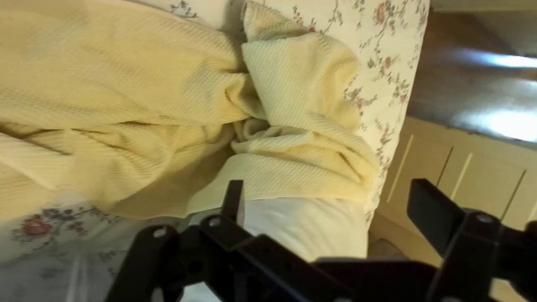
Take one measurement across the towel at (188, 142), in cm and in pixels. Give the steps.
Physical size ≈ 26.3 cm
Opposite edges: (188, 20), (188, 213)
Size in the image = 213 - 20 = 193 px
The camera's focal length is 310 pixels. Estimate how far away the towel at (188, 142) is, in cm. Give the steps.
Depth = focal length × physical size / size in the image = 310 × 26.3 / 193 = 42.2 cm
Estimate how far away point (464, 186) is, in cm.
174.4
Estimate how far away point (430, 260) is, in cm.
189.7
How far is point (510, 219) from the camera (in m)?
1.57
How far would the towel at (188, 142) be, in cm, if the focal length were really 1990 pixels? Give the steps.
Depth = focal length × physical size / size in the image = 1990 × 26.3 / 193 = 271.2 cm
